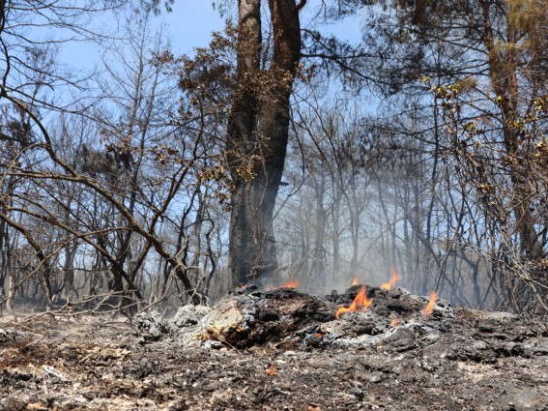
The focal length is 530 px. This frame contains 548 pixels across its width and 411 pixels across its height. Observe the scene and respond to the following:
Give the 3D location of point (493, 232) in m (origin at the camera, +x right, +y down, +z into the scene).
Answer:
(2.79, 0.34, 6.67)

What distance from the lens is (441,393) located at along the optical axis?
3.20 metres

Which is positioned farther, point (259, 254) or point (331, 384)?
point (259, 254)

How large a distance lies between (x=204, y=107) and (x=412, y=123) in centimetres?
489

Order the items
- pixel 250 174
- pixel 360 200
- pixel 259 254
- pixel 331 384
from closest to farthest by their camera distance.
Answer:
pixel 331 384, pixel 250 174, pixel 259 254, pixel 360 200

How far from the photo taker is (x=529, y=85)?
6.94 metres

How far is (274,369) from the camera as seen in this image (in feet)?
11.6

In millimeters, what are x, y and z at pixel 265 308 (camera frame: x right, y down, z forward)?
(-77, 917, 4720)

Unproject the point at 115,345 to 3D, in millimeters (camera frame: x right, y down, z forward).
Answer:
(-1222, 1081, 4084)

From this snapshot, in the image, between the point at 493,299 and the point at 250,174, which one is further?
the point at 493,299

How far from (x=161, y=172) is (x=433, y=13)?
232 inches

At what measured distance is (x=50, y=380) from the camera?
2.98 m

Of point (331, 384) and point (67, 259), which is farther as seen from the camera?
point (67, 259)

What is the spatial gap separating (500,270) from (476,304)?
2.71 m

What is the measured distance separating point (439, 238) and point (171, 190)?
536cm

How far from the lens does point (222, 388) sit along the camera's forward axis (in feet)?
10.1

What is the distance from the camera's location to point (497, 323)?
465 cm

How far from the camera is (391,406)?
117 inches

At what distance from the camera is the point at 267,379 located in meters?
3.29

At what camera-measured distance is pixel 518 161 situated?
19.6 ft

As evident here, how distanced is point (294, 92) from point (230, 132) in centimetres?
124

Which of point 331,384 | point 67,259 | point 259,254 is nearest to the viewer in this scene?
point 331,384

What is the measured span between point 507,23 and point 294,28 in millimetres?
3465
